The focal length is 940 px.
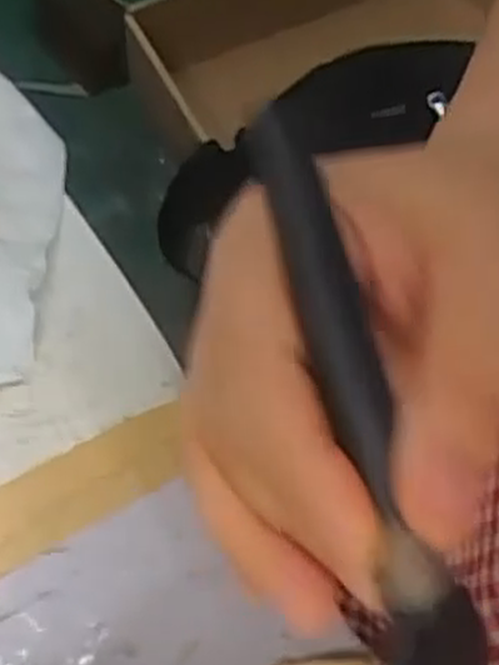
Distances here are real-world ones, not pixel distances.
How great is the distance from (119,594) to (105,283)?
14.0 cm

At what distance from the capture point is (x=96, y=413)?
0.402 meters

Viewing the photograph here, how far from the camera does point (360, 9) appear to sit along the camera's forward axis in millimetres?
833

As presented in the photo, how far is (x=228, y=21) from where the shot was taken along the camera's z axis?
30.42 inches

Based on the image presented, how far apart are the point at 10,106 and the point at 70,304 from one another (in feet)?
0.338

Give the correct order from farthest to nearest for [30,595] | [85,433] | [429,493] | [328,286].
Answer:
[85,433] → [30,595] → [328,286] → [429,493]

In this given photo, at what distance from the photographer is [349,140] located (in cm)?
70.3

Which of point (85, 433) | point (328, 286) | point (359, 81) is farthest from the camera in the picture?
point (359, 81)

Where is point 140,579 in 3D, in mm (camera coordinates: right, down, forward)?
(-43, 98, 366)

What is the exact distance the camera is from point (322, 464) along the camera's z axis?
0.177 m

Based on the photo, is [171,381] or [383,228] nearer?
[383,228]

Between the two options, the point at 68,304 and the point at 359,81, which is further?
the point at 359,81

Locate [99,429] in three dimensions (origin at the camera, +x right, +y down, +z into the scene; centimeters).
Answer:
(-6.4, 4.2, 40.0)

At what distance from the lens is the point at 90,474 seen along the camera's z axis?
385 millimetres

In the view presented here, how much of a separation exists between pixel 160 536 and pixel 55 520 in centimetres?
4.3

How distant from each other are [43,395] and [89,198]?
3.043ft

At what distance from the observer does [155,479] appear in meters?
0.387

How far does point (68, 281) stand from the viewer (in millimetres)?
421

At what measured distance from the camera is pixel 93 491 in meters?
0.380

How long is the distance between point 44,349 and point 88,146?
91.9cm

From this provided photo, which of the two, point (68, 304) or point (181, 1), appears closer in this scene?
point (68, 304)

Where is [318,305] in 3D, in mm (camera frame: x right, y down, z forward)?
(14, -5, 188)

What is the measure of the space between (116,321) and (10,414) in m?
0.063
